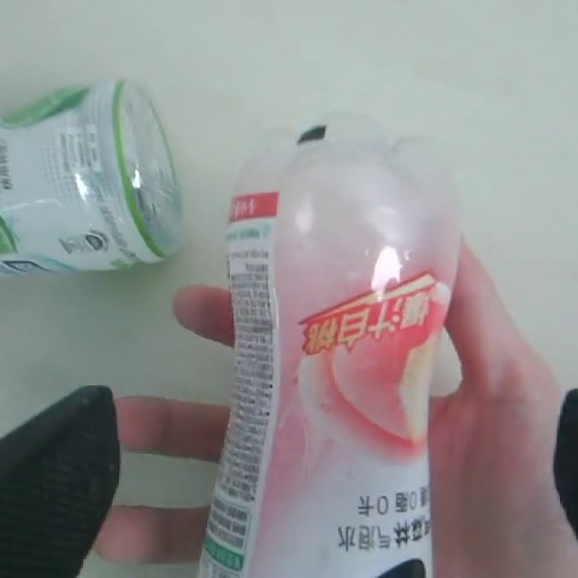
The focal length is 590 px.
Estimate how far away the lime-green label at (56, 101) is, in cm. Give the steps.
Actual size ≈ 3.3 cm
Opposite edges: (1, 124), (88, 89)
Size in pixels = √((88 − 1)² + (124 − 89)²) = 94 px
Distance from the camera = focal length × actual size ÷ size in pixels = 590 × 3.3 ÷ 94 = 20.7 cm
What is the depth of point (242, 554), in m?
0.118
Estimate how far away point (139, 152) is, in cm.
21.8
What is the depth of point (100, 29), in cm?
29.6
